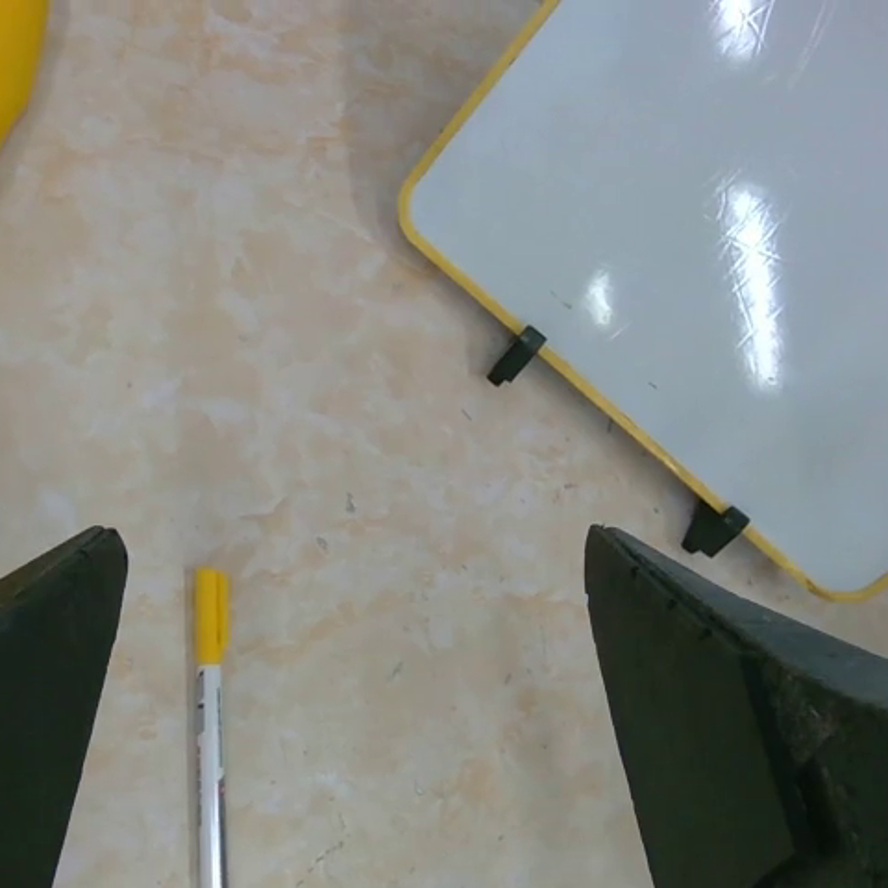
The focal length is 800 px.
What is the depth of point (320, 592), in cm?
37.1
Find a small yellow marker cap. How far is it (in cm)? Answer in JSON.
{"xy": [209, 578], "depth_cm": 34.2}
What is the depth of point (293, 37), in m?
0.487
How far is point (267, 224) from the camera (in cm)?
43.0
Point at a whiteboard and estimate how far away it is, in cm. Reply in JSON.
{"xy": [777, 195], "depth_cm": 38.9}
